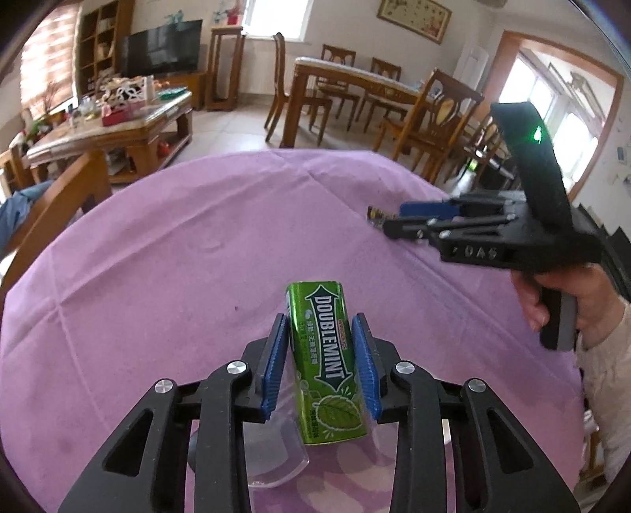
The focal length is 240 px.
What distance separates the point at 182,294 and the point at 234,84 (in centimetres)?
304.8

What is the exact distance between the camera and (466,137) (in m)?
2.209

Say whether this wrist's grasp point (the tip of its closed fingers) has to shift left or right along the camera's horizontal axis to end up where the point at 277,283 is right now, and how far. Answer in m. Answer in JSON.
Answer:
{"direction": "left", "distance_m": 0.023}

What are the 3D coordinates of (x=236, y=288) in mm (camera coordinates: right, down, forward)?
(-46, 14, 134)

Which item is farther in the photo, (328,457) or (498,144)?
(498,144)

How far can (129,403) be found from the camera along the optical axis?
7.7 centimetres

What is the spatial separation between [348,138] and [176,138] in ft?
5.341

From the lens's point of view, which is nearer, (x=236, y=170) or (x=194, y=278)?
(x=194, y=278)

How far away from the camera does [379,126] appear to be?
2591 millimetres

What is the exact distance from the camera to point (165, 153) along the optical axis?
4.291ft

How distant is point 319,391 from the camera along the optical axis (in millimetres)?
96

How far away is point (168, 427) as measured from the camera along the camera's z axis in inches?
1.82

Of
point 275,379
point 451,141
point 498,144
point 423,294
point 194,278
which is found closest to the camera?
point 275,379

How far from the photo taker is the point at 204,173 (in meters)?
0.190

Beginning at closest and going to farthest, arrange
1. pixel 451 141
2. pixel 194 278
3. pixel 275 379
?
pixel 275 379, pixel 194 278, pixel 451 141

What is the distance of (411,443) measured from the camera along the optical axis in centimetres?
4.4

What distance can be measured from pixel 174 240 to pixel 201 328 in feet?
0.217

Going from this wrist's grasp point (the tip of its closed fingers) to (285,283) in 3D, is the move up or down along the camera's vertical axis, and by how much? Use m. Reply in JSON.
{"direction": "up", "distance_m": 0.024}

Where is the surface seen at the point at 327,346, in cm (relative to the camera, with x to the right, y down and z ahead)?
(0.5, 3.7, 10.6)

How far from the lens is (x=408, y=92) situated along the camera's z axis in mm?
1338

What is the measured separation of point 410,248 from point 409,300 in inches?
2.12

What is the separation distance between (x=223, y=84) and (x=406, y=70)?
90.76 inches

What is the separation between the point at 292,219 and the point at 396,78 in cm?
334.7

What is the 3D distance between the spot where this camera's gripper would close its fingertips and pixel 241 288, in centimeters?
4.8

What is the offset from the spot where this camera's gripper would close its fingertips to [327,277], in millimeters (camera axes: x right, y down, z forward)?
(7, -27, 23)

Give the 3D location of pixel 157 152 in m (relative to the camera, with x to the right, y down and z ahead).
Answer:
(-1.070, -0.756, 1.254)

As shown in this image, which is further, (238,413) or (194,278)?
(194,278)
